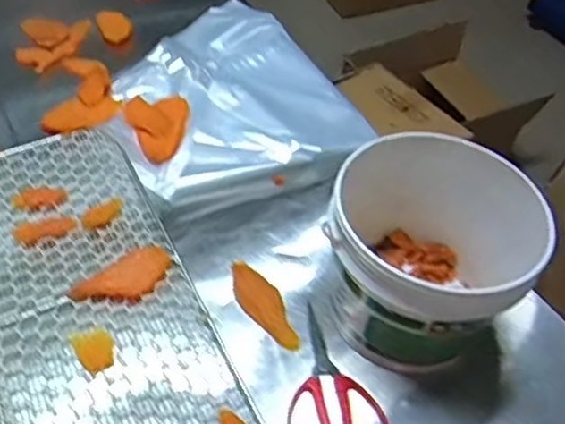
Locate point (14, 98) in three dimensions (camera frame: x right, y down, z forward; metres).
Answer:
(-0.408, -0.172, 0.871)

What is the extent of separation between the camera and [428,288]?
54.2 cm

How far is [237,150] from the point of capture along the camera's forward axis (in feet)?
2.793

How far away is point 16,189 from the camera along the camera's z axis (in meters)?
0.762

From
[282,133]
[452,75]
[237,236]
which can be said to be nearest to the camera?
[237,236]

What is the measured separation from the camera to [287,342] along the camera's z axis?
0.687 meters

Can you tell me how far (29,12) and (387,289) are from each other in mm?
832

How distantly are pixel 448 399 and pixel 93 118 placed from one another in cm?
57.7

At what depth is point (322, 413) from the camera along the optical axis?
25.08 inches

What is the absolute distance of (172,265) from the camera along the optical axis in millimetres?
716

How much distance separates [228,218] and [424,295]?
30.2 centimetres

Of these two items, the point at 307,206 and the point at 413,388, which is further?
the point at 307,206

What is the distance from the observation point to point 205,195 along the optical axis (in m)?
0.804

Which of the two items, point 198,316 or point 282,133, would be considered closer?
point 198,316

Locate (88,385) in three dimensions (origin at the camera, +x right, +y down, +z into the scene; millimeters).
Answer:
(-204, 182, 631)

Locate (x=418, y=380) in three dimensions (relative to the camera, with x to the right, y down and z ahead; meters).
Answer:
(0.140, 0.175, 0.676)

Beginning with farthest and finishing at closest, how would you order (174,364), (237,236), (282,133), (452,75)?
(452,75) > (282,133) > (237,236) > (174,364)

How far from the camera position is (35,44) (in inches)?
37.23

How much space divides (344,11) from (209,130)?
1323 mm

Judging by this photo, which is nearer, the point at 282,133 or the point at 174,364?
the point at 174,364

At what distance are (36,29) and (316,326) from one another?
67.6 centimetres

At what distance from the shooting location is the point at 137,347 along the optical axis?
0.659 metres

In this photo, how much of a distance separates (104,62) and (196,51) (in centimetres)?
15.3
